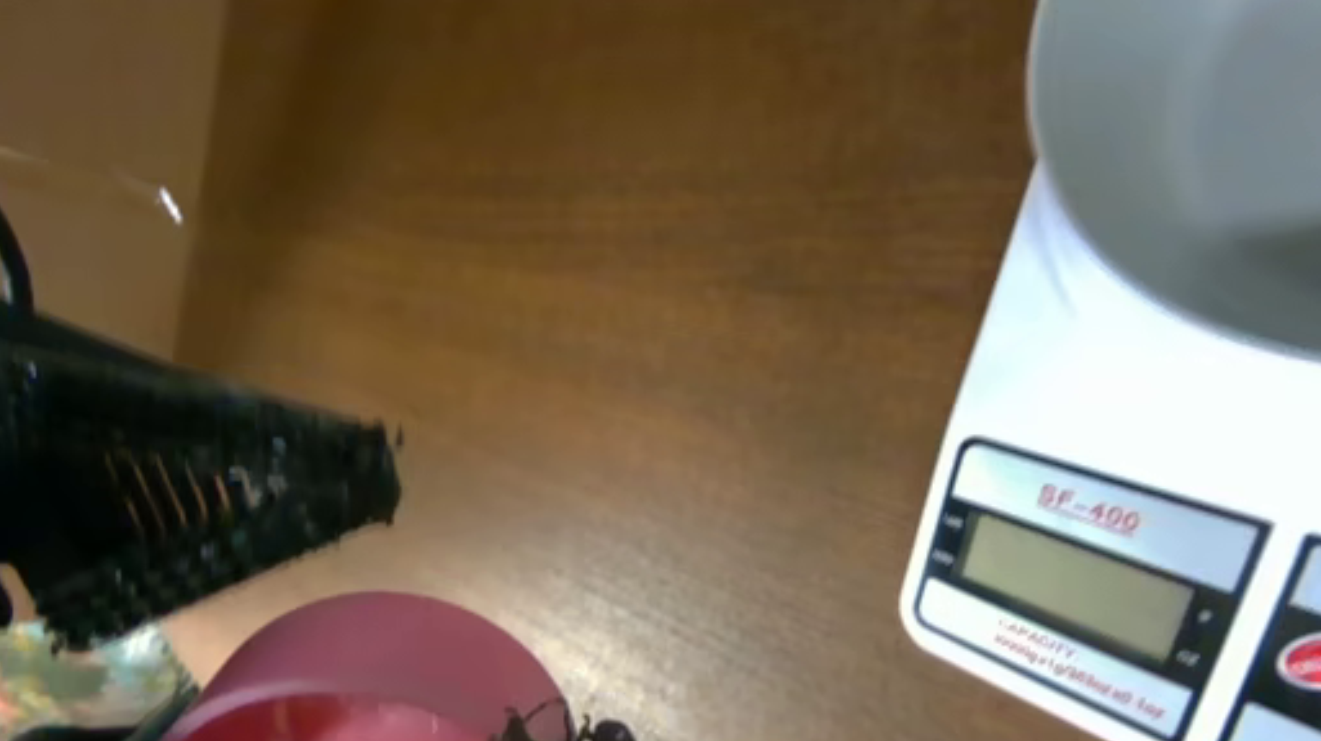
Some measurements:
Suppose you stand behind the camera facing the same way. Which shoulder, left or right, is the display farther from? Left.
Which way should the wrist camera pan, right or left, to push the display out of the image soonest? Left.
